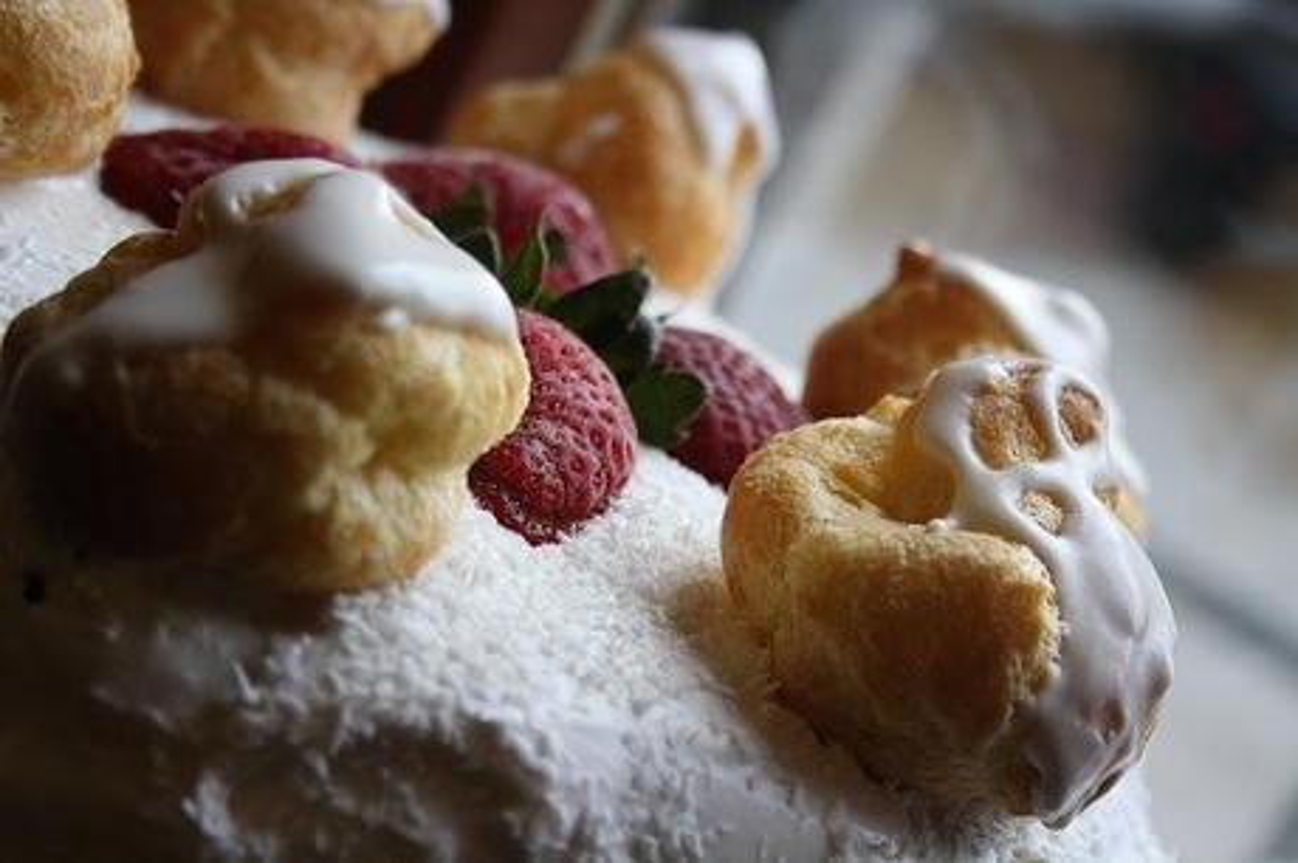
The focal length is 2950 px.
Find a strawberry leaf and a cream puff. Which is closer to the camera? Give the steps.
Strawberry leaf: at (602, 308), depth ≈ 35.7 cm
Cream puff: at (960, 590), depth ≈ 29.4 cm
Compare the depths: 29.4 < 35.7
Closer to the camera: cream puff
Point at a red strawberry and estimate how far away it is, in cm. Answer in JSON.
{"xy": [193, 162], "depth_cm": 36.0}
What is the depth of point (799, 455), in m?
0.319
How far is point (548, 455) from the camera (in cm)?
31.7
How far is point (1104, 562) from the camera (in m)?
0.306
